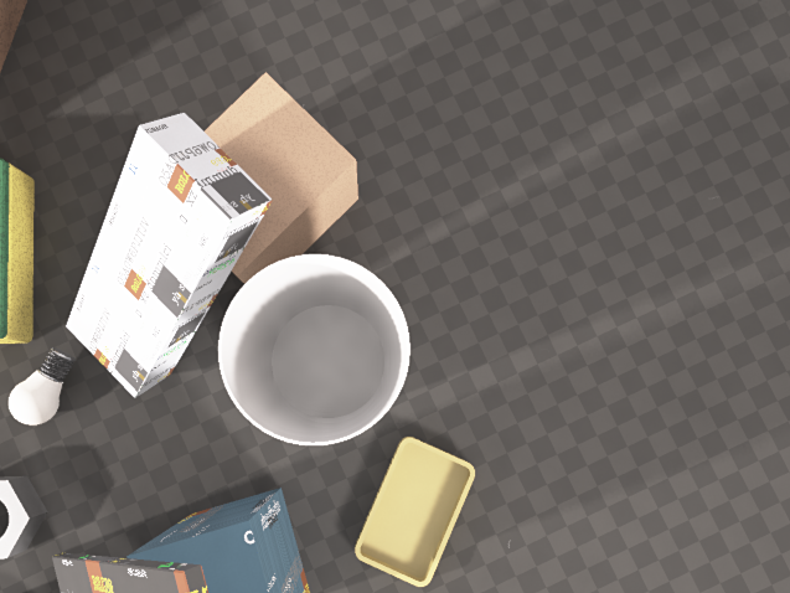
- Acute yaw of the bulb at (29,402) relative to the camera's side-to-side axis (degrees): 60
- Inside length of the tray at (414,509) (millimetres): 63
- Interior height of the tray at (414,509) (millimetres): 8
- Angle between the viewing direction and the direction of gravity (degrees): 9
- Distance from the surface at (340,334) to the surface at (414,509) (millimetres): 100
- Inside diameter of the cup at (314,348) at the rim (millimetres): 73
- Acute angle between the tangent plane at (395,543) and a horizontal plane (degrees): 0
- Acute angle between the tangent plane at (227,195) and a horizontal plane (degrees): 45
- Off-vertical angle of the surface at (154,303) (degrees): 45
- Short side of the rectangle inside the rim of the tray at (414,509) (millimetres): 37
